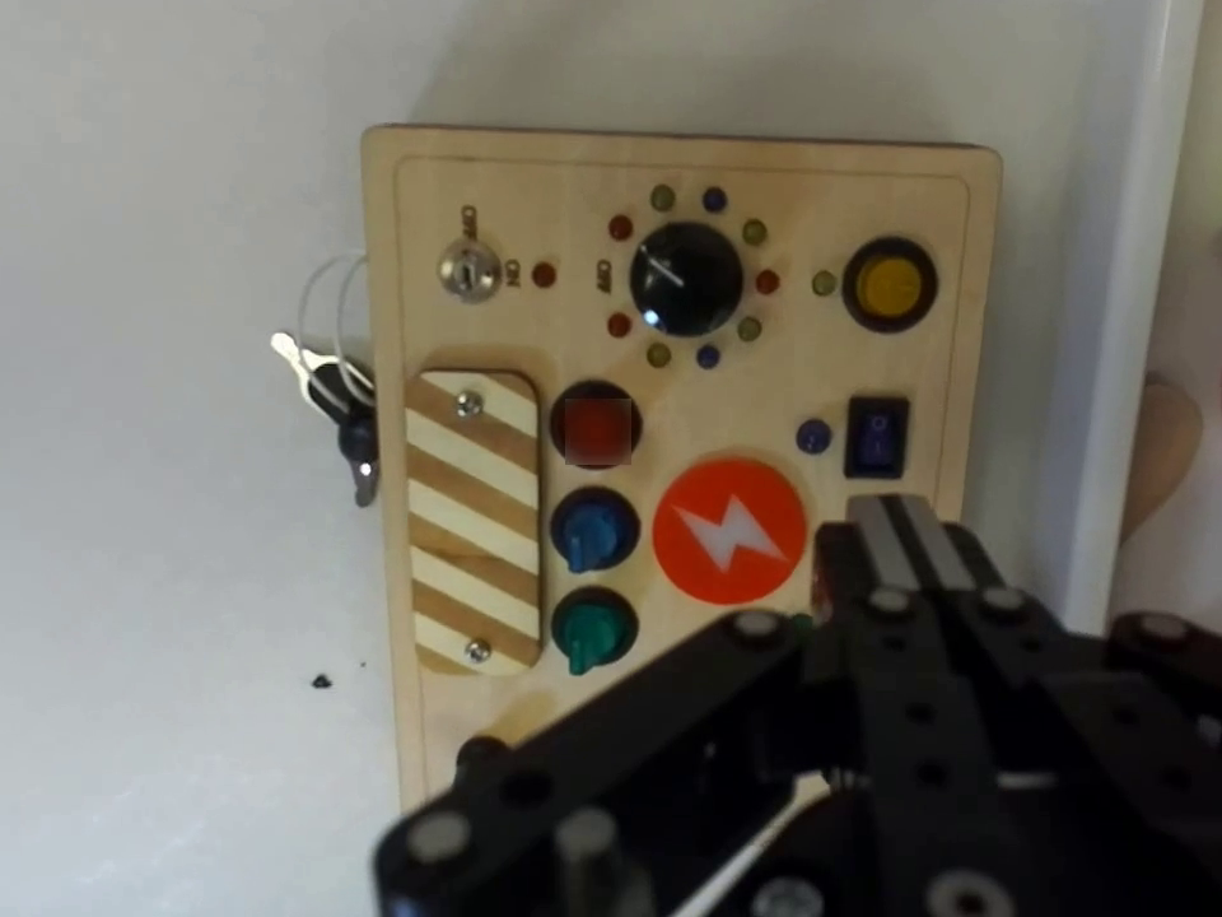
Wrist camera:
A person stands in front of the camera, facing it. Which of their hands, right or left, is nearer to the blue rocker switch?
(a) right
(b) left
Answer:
b
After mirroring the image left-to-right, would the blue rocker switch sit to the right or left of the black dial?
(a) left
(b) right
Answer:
a
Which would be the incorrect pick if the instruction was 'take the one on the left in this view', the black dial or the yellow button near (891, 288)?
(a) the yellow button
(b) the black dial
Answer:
a
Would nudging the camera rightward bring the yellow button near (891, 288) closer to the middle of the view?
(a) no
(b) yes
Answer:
b
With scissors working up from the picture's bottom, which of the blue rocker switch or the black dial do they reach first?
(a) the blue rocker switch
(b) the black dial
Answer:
a
